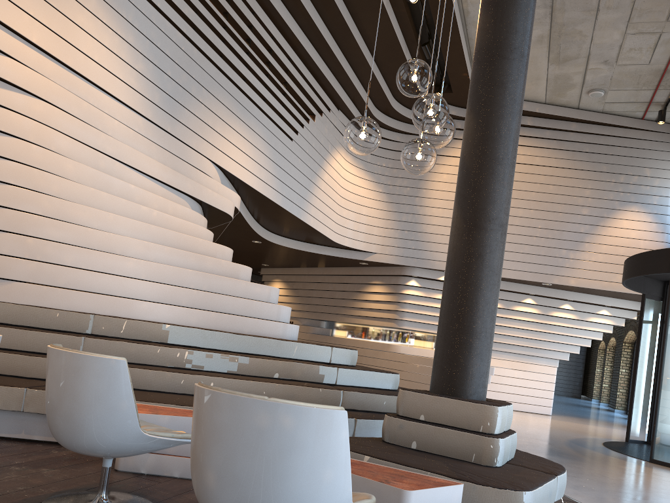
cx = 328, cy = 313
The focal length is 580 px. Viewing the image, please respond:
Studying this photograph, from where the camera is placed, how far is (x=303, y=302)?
577 inches

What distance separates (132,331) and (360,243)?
7480 millimetres

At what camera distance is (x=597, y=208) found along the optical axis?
37.5 feet

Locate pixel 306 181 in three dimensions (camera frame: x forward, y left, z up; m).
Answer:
(9.58, 0.36, 2.20)

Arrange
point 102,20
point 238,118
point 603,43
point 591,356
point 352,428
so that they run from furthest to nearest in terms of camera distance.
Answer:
point 591,356, point 603,43, point 238,118, point 102,20, point 352,428

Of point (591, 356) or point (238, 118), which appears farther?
point (591, 356)

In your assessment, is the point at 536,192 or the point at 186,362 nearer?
the point at 186,362

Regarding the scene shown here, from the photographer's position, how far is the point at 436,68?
2607 mm

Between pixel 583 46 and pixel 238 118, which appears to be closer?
pixel 238 118

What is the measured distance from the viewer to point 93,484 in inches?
125

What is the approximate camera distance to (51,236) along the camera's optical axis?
462 cm

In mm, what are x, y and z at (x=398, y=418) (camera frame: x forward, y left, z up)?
(3720, -450, -671)

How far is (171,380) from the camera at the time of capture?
4519mm

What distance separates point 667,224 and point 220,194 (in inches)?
355

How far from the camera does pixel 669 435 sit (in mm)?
7169

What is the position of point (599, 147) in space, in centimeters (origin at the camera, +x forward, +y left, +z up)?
(1148, -540, 332)

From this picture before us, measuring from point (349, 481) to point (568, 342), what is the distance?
12065 millimetres

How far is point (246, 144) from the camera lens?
7572 millimetres

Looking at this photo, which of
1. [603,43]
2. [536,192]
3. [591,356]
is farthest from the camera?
[591,356]

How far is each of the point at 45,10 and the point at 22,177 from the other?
1.30 m

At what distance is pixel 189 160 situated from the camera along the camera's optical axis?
21.1ft

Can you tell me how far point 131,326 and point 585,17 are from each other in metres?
7.85

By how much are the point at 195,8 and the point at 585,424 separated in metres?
10.5
